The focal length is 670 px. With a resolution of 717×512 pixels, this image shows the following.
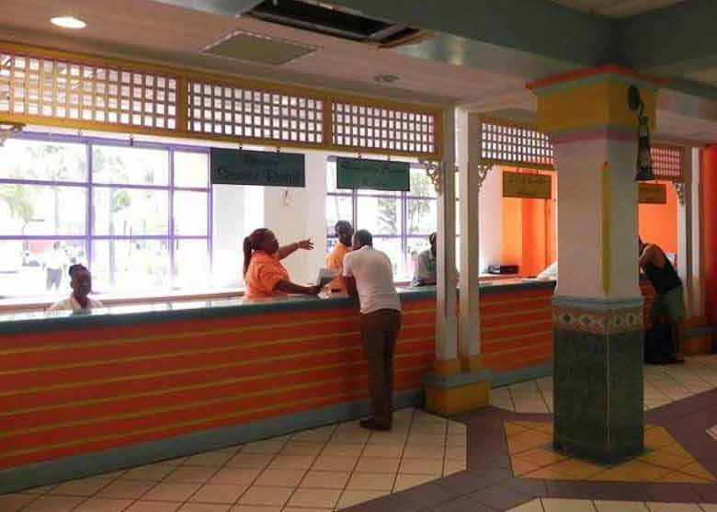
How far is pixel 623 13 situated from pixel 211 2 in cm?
259

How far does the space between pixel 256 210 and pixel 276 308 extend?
3.97m

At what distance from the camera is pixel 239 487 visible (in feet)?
12.9

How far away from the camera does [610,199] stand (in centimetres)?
423

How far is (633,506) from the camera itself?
3.62 meters

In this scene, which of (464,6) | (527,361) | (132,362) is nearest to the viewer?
(464,6)

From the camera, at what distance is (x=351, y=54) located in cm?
430

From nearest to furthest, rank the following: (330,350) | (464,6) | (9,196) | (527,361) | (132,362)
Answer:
(464,6) → (132,362) → (330,350) → (527,361) → (9,196)

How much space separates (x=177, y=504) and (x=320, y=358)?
1.76 meters

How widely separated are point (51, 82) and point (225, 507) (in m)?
2.61

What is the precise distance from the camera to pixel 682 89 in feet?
15.9

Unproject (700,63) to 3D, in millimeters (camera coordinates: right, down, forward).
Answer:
(1989, -1116, 3902)

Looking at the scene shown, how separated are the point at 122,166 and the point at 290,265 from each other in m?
2.54

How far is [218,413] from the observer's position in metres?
4.68

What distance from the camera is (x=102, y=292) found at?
832 centimetres

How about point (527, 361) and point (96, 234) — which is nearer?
point (527, 361)

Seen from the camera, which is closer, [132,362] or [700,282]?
[132,362]

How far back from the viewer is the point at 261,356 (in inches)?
193

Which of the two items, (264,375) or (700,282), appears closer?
(264,375)

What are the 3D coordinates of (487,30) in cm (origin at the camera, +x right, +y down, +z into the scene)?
(67, -117, 350)

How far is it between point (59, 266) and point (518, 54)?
260 inches

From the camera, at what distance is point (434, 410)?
18.2 feet

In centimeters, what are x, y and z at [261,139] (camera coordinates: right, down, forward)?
(-68, -82, 471)
